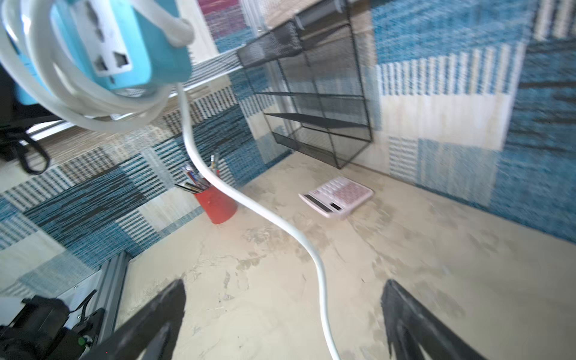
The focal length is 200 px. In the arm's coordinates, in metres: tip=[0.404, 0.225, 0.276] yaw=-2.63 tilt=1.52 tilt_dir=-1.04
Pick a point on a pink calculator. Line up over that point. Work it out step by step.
Pink calculator: at (337, 196)
Going straight down, the gripper lands: below the picture
Error right in the picture ~ 0.056 m
Error up in the picture ~ 0.351 m
Picture right, in the arm's axes = (cos(yaw), sin(yaw)) = (cos(-2.63), sin(-2.63)) = (-0.872, -0.490)
Picture up, in the arm's axes = (-sin(yaw), cos(yaw)) = (0.490, -0.872)
Move = error right * picture right + error up * picture up = 0.056 * (-0.872, -0.490) + 0.351 * (0.490, -0.872) = (0.123, -0.334) m
Goal = tip + move = (0.404, 0.225) + (0.123, -0.334) = (0.527, -0.109) m
Length of the move = sqrt(0.123**2 + (-0.334)**2) = 0.356 m
Lined up before moving (within 0.02 m)? 0.356 >= 0.02, so no
